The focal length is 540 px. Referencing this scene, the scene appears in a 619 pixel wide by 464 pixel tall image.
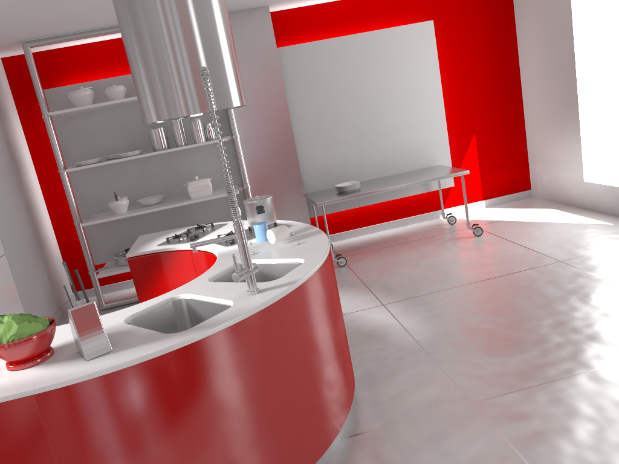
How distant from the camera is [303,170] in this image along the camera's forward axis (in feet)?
18.9

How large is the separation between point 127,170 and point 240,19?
1.89m

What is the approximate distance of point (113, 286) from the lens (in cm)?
594

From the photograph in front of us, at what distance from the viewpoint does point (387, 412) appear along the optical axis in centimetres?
274

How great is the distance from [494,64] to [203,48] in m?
4.27

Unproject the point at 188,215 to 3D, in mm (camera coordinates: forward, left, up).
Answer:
(5640, 1275, 169)

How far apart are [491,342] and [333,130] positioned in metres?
3.15

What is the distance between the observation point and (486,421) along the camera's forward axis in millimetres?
2521

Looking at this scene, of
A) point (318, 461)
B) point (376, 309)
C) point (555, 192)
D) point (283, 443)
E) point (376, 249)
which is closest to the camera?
point (283, 443)

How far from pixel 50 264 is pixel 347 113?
3434mm

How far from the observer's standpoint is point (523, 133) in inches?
252

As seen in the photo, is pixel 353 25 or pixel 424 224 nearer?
pixel 353 25

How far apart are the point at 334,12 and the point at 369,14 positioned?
0.39m

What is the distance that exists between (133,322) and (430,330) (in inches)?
80.3

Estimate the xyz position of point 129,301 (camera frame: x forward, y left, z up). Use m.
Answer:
(5.37, 1.80, -0.69)

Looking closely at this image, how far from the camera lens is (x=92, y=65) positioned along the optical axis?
5479 mm

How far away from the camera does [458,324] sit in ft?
11.7

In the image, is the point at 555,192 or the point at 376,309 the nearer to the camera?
the point at 376,309

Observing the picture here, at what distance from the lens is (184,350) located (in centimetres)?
185

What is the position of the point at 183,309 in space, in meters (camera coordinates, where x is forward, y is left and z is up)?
(2.39, 0.56, -0.34)

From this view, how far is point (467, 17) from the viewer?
19.7 ft

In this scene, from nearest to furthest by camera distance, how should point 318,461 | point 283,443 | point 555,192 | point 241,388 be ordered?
point 241,388, point 283,443, point 318,461, point 555,192

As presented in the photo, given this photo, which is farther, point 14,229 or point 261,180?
point 261,180
